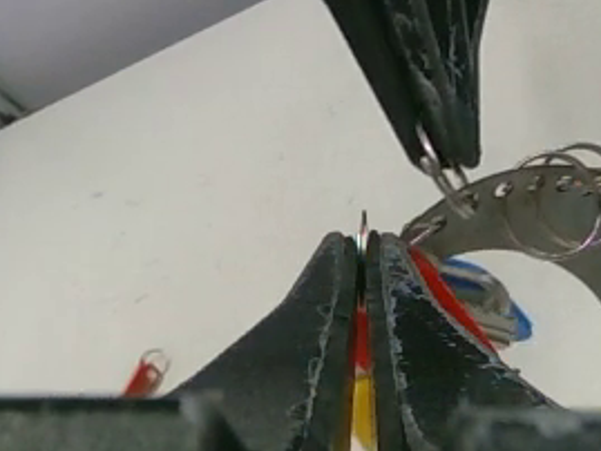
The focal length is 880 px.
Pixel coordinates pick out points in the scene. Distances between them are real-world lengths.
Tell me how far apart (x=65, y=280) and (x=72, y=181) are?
0.387 feet

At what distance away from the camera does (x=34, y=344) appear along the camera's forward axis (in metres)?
0.69

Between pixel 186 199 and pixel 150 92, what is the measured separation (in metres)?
0.17

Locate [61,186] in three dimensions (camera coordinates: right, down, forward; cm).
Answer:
(-21.3, -3.6, 80.4)

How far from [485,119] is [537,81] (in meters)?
0.04

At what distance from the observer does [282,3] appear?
76.0 cm

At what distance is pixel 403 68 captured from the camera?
169mm

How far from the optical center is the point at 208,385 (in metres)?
0.09

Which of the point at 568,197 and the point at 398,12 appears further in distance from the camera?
the point at 568,197

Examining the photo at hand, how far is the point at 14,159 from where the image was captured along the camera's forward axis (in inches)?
35.24

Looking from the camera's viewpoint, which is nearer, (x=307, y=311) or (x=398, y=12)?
(x=307, y=311)

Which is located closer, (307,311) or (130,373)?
(307,311)

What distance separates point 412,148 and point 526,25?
42.5 cm

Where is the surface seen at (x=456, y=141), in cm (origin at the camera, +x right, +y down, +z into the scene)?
(3.1, -1.7, 17.4)

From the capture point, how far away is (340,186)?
584 mm

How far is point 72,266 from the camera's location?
720 mm

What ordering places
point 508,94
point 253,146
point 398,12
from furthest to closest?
point 253,146 → point 508,94 → point 398,12

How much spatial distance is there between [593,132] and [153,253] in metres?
0.34

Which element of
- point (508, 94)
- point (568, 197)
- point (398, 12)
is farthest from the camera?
point (508, 94)

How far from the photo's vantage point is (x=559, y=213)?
184mm

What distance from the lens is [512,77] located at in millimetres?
545

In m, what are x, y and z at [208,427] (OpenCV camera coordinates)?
(-0.004, 0.008, 0.035)

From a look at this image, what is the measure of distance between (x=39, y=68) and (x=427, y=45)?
0.87 meters
